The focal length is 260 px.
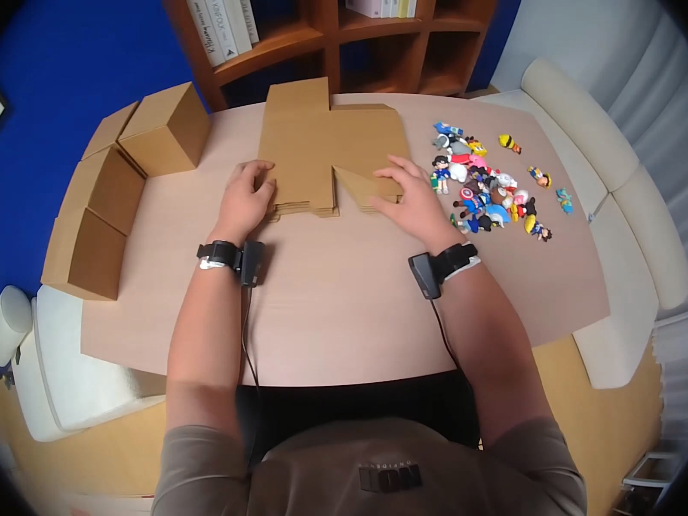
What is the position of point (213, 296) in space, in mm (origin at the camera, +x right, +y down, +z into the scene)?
(-179, 54, 329)

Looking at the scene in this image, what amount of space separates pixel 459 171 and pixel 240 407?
1.928 feet

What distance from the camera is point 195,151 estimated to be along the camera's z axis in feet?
1.610

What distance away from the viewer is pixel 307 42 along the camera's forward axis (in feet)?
1.805

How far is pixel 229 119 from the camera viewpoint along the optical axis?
59.4 cm

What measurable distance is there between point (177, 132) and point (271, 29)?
1.482 feet

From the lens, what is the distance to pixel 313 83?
20.81 inches

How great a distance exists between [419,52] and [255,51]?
0.618 meters

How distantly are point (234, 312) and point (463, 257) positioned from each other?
0.345 meters

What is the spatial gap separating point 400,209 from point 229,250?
0.893 feet

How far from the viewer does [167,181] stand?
471mm

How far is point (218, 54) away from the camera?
0.478 meters

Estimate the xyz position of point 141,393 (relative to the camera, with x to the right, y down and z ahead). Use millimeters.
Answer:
(-781, 533, 693)

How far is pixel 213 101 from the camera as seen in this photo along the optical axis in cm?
56.0

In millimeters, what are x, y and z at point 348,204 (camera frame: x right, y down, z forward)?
(8, -94, 461)

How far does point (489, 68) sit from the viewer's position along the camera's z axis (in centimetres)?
124.9

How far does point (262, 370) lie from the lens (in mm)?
372
